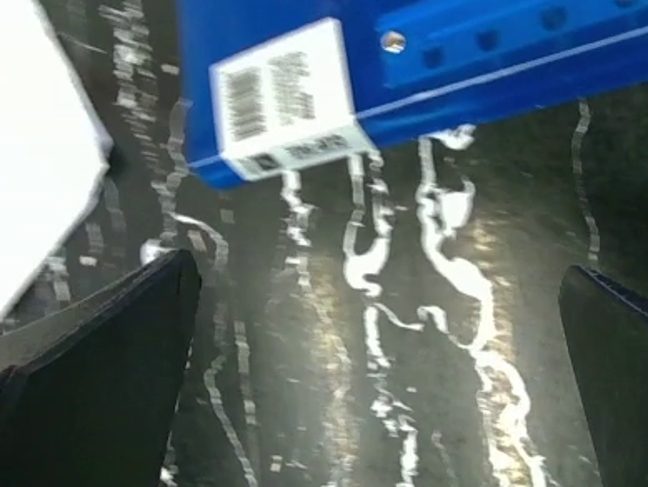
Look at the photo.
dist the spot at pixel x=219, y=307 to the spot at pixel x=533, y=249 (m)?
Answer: 0.162 metres.
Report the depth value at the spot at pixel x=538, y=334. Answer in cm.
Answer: 23.6 centimetres.
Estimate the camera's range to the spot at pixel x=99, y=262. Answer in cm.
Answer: 38.2 centimetres.
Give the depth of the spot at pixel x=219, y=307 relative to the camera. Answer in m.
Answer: 0.330 metres.
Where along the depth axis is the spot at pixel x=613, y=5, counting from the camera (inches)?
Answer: 7.9 inches.
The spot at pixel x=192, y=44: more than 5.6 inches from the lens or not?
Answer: Yes.
